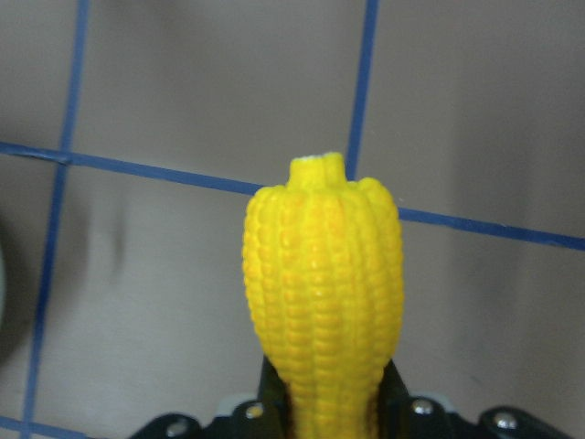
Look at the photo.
The spot at pixel <78, 385> — depth?
=> Roughly 36.3 cm.
Depth to the spot at pixel <471, 348>, please.
=> About 34.2 cm from the camera.
Estimate how far from the lens the spot at pixel <91, 315> is.
=> Depth: 36.0 cm.
how far past the spot at pixel <344, 315> is the spot at pixel <210, 291>, depth-wise
=> Roughly 24.0 cm farther from the camera.
How far from the camera would you say the spot at pixel <20, 81> is?
=> Roughly 35.6 cm.
What's the camera depth reading for the spot at pixel <562, 309>?
=> Around 33.7 cm.
